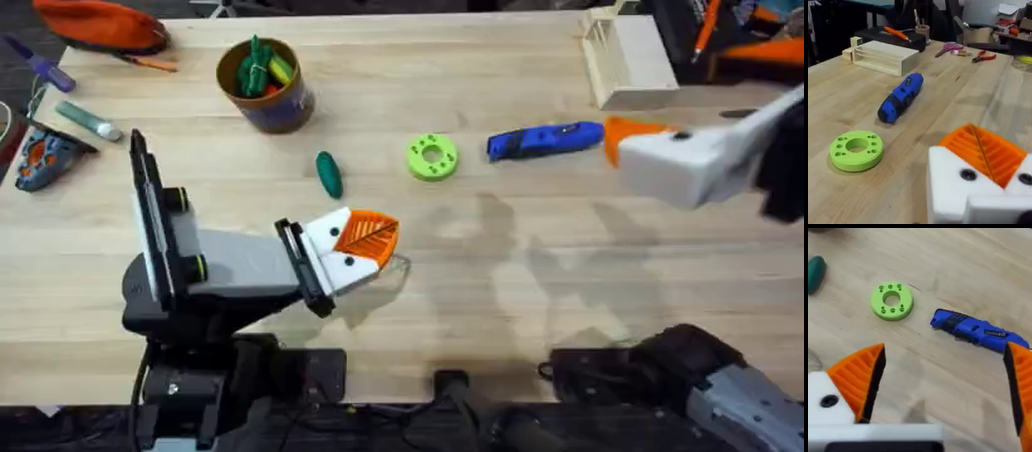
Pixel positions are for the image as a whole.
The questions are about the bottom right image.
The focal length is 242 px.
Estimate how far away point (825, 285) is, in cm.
53.5
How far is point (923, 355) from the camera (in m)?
0.497
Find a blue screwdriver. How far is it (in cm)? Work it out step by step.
Position in the image: (980, 332)
Edges: (976, 344), (984, 320)
Apparent size = √((984 − 976)² + (344 − 320)²) = 25 px
Real size ≈ 5.1 cm
Depth = focal length × real size ÷ apparent size = 242 × 5.1 ÷ 25 = 49.4 cm
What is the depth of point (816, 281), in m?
0.518
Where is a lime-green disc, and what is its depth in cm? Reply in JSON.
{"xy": [892, 301], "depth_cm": 53.0}
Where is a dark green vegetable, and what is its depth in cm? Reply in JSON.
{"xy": [812, 273], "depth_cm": 51.1}
